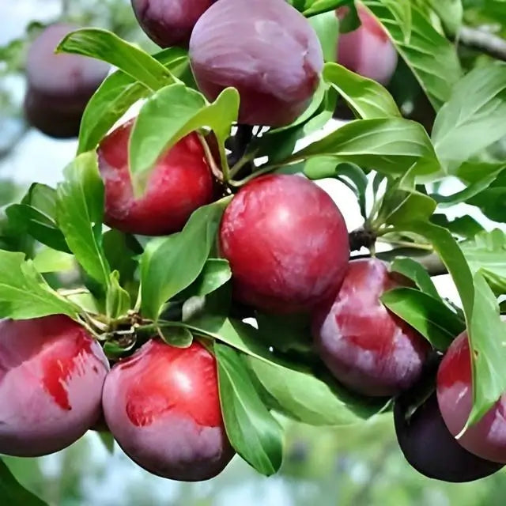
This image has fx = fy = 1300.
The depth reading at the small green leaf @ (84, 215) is 480 millimeters.
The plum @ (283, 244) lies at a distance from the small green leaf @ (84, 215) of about 76 millimeters.
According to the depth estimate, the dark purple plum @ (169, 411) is 479 millimeters from the camera.
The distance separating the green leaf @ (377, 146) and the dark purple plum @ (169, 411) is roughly 125 millimeters.
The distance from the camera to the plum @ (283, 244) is 466 millimeters.
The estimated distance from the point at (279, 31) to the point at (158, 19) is 69 millimeters.
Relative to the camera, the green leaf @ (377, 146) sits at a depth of 485 millimeters.
